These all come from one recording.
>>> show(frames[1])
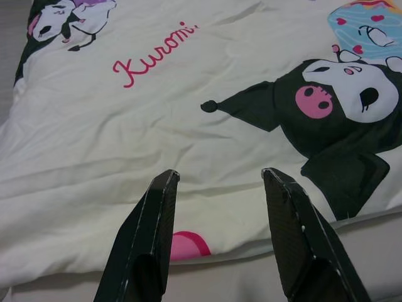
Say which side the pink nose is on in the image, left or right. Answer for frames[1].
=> Right.
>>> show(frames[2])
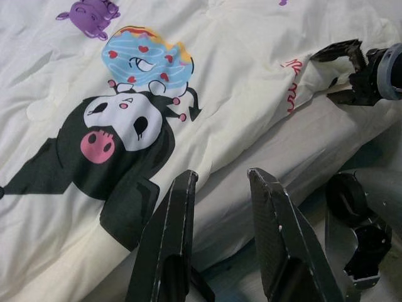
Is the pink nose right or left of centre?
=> Left.
